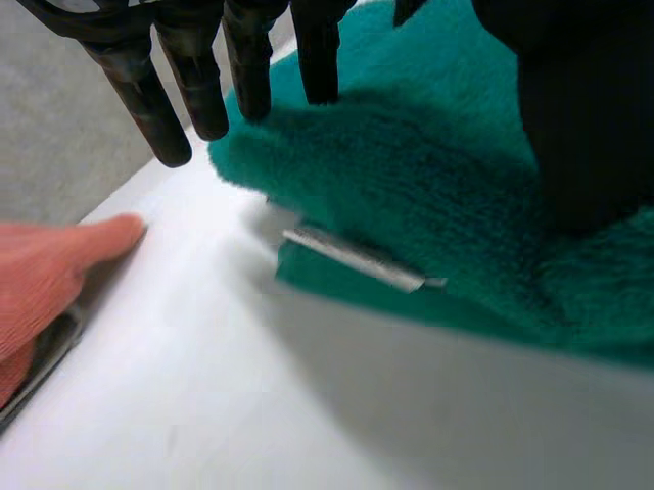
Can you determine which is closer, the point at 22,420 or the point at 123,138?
the point at 22,420

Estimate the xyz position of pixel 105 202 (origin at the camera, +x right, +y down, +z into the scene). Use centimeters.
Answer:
(-31.9, -6.6, 57.2)

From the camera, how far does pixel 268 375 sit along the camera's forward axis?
16.9cm

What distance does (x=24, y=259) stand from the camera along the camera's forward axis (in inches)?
9.97

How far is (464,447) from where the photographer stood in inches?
4.86

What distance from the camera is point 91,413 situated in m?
0.205

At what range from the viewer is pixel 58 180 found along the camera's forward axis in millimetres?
547

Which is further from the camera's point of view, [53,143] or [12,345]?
[53,143]

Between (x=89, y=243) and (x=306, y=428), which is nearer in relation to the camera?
(x=306, y=428)

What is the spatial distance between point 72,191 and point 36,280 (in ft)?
1.224

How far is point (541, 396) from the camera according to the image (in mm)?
126

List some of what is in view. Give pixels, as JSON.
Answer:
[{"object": "white label", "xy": [353, 257]}]

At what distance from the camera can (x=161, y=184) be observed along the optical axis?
17.47 inches

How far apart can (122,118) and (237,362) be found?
52.1cm

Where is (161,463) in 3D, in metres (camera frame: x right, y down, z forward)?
(-0.067, 0.087, 0.160)

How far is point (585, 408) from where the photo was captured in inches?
4.71

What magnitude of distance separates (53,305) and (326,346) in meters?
0.190

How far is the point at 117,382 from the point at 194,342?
52mm
